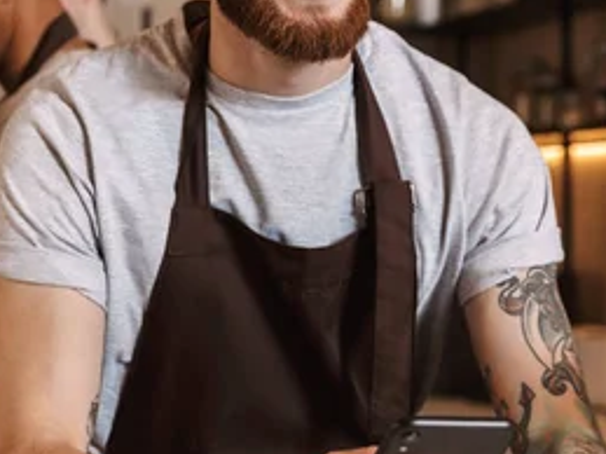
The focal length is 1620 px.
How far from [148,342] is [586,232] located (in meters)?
3.85

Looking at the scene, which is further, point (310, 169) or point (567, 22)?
point (567, 22)

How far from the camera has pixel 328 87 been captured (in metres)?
1.66

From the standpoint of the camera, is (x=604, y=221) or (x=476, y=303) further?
(x=604, y=221)

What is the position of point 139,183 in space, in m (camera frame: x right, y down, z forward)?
(-0.16, -0.04, 1.60)

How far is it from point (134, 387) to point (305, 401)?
17 centimetres

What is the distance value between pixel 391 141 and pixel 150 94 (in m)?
0.25

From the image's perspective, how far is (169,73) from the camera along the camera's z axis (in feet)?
5.49

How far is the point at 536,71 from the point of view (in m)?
5.25

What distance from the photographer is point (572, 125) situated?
494cm

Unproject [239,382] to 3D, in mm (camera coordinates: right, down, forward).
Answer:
(-63, 155, 1618)

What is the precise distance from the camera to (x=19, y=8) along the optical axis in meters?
2.47

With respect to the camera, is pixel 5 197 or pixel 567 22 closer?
pixel 5 197

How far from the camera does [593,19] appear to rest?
521cm

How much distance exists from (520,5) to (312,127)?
3671 millimetres

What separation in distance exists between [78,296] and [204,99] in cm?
26

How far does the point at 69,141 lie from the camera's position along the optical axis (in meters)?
1.59

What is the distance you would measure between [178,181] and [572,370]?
43 cm

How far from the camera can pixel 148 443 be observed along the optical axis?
161 centimetres

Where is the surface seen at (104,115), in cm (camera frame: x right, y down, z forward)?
(-20, -11, 161)

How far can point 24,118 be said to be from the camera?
1.61 meters
